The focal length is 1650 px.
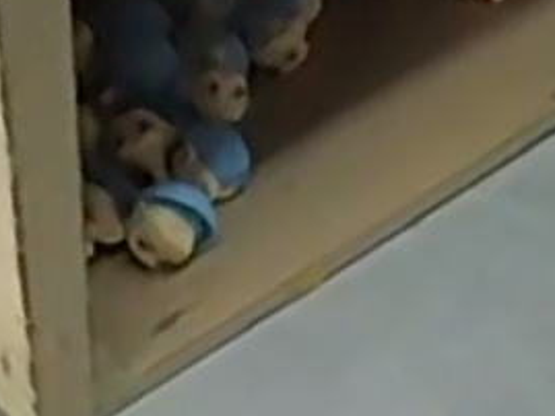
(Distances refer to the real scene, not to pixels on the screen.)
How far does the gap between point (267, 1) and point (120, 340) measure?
0.156 m

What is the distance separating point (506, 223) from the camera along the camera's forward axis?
555 millimetres

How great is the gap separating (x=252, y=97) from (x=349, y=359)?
0.354 feet

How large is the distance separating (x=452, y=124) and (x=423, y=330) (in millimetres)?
100

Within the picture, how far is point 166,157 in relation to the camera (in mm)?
548

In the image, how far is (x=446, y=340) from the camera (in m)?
0.524

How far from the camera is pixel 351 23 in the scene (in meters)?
0.609

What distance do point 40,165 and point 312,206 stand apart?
0.163 metres

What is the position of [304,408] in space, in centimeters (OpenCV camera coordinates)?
(0.8, 6.3, 51.3)

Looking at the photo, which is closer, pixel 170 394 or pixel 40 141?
pixel 40 141

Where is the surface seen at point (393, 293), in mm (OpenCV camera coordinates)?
(37, 28, 531)

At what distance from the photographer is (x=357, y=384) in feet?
1.698

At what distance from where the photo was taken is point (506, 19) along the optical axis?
2.048ft

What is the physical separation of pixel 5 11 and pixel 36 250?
0.259 feet

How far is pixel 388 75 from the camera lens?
0.603m

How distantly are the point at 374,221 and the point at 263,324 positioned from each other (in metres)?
0.061

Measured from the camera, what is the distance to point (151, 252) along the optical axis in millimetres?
526

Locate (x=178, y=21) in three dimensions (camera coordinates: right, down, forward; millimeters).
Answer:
(-35, -66, 595)

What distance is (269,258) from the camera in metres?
0.545
